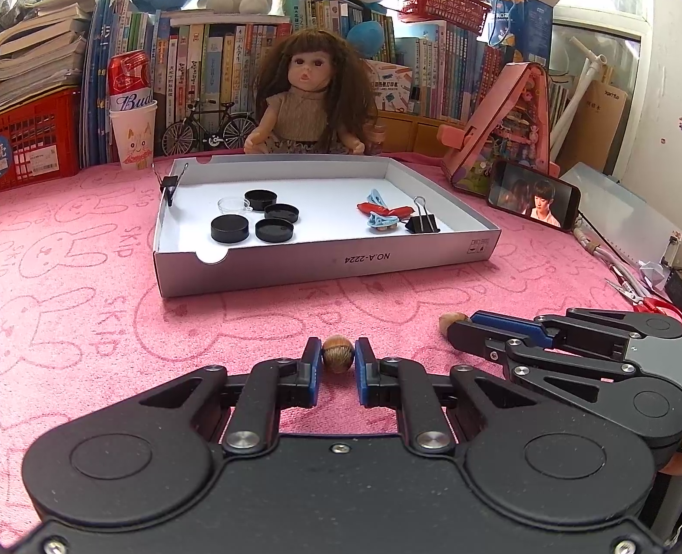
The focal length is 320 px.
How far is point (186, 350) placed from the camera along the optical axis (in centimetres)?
16.3

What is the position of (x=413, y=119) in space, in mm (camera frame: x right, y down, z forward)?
(143, -311, 576)

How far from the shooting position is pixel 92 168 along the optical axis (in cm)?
39.5

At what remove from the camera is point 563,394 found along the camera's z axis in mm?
98

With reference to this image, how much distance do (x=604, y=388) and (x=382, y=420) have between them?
10.5 cm

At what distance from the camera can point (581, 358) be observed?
0.382 feet

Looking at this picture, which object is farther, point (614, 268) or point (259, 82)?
point (259, 82)

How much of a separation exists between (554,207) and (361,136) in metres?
0.334

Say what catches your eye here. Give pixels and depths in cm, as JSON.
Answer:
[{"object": "phone", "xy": [533, 200], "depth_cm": 43.8}, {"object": "small brown nut", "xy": [338, 361], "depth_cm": 15.4}, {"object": "can", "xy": [130, 77], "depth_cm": 30.7}, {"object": "doll", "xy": [312, 98], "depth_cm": 42.7}, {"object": "shallow white box", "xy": [325, 263], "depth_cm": 22.4}]

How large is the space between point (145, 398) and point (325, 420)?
0.304ft

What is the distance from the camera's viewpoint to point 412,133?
0.593 meters

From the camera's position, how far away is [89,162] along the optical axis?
0.394 m

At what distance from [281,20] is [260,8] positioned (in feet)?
0.162

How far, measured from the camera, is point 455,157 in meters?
0.491

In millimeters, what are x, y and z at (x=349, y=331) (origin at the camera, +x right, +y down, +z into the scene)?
(5, 34, 197)

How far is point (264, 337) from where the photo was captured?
18.2 centimetres

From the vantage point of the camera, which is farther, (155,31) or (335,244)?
(155,31)

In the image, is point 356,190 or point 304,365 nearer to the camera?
point 304,365
